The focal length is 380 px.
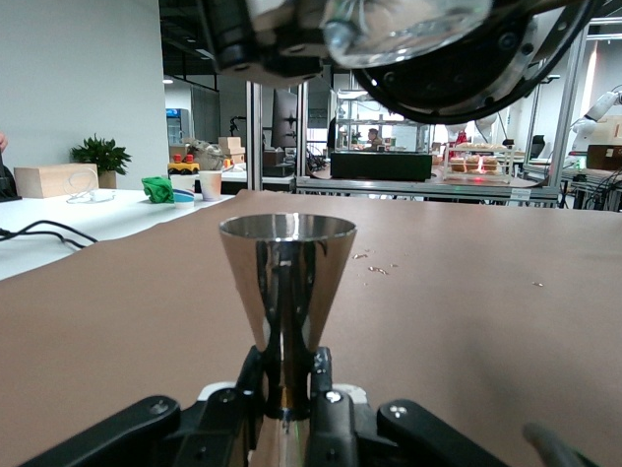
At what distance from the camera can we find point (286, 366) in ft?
0.424

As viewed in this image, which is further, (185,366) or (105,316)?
(105,316)

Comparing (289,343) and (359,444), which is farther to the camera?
(289,343)

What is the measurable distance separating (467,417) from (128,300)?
36.0 cm

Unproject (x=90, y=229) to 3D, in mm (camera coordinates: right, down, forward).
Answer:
(-463, -9, 797)

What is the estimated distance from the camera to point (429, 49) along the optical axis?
0.188 m

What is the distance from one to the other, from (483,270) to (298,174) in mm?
1413

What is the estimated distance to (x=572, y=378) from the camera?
0.985 feet

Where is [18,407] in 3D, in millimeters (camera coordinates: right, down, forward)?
(-197, 117, 255)

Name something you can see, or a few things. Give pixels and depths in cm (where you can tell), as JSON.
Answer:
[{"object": "beaker", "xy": [408, 22]}, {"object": "shiny metal cone-shaped cup", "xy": [287, 278], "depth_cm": 11.3}]

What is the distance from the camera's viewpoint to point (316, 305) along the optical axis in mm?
122

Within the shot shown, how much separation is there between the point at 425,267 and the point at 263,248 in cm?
49.3

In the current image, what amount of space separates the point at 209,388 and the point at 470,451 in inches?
3.62

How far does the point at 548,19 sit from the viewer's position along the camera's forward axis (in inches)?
8.73

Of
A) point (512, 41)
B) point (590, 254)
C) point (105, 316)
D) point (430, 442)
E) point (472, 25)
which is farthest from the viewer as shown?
point (590, 254)

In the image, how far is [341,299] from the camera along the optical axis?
448 millimetres

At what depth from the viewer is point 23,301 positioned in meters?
0.418

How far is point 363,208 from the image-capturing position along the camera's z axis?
3.463 ft
